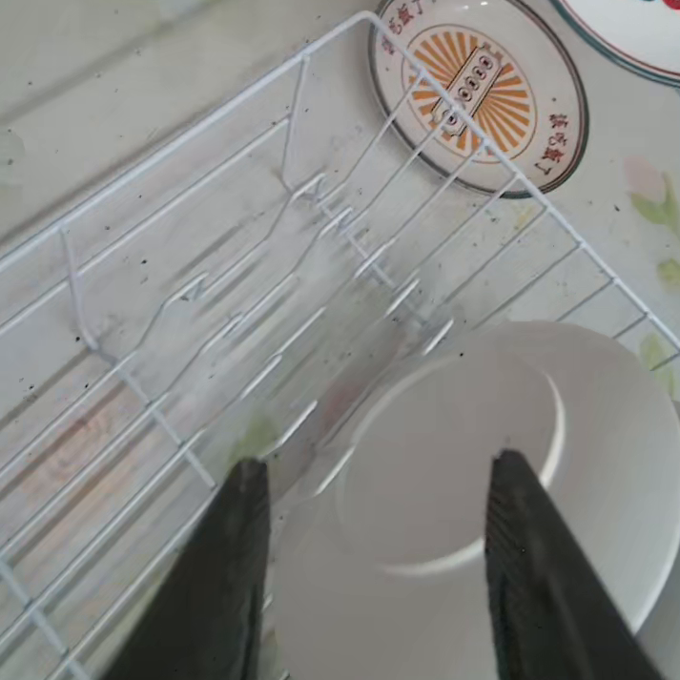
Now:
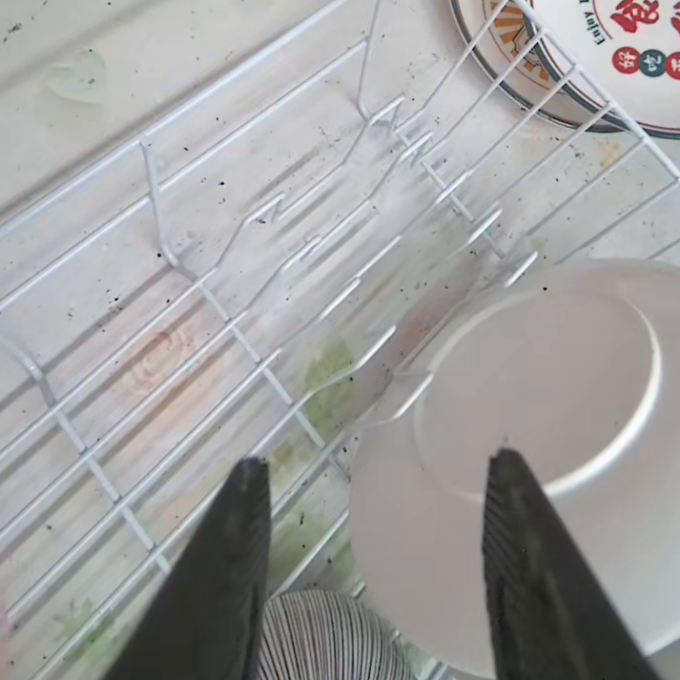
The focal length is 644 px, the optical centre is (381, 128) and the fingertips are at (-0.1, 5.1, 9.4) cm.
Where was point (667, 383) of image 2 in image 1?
[570, 438]
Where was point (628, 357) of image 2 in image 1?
[534, 415]
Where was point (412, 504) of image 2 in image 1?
[337, 578]
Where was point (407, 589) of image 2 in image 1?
[329, 672]
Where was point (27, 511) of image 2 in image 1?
out of view
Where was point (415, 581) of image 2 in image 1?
[337, 662]
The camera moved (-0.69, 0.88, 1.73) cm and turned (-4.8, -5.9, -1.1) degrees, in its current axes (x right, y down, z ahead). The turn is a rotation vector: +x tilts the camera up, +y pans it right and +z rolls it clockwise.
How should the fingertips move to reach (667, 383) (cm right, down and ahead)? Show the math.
In image 1: (570, 438)
Lens distortion: small
With the camera's turn undone = (570, 438) rotated by (4.8, 5.9, 1.1) degrees = (631, 388)
Disparity in x = 631 - 667 = -36 px
Pixels from centre = 631 - 381 = 250 px
Depth = (focal length · move right - pixels from centre · move ahead) / disparity = (644 · (-0.69) - 250 · 1.73) / (-36) = (-444.36 - 432.5) / (-36) = -876.86 / (-36) = 24.4 cm
Right of the camera ≈ 10.8 cm
Down from the camera ≈ 9.0 cm
Offset = (right, down, depth) - fingertips = (10.8, 9.0, 24.4) - (-0.1, 5.1, 9.4) = (10.9, 3.9, 15.0) cm
Between the fingers? no
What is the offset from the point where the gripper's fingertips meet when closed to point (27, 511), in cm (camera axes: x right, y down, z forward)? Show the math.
In image 1: out of view, so can't triangulate
Estimated depth ≈ 27.9 cm
Right of the camera ≈ -15.3 cm
Down from the camera ≈ 15.6 cm
Offset = (right, down, depth) - fingertips = (-15.3, 15.6, 27.9) - (-0.1, 5.1, 9.4) = (-15.2, 10.5, 18.5) cm
Between the fingers? no
